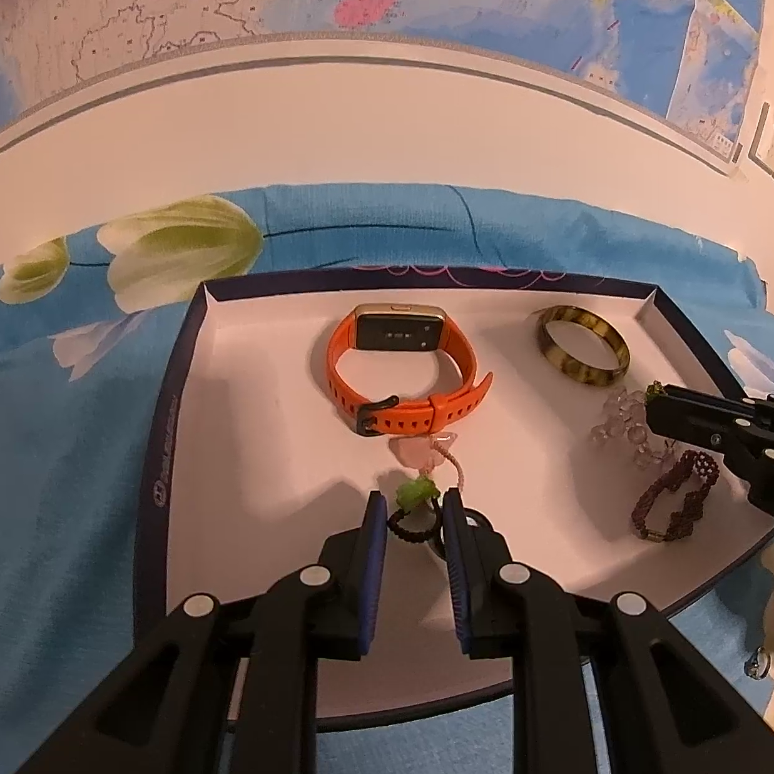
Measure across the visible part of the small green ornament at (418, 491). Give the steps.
Physical size ~ 1.5 cm
Edges: (397, 502), (435, 483)
Apparent size = sqrt((435 - 397)**2 + (502 - 483)**2) = 42 px
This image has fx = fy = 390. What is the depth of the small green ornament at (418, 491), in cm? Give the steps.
Distance = focal length * physical size / apparent size = 390 * 1.5 / 42 = 13.9 cm
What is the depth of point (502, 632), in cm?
6.6
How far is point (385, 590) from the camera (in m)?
0.118
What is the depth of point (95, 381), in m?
0.150
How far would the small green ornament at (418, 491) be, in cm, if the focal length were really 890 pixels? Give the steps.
Distance = focal length * physical size / apparent size = 890 * 1.5 / 42 = 31.8 cm
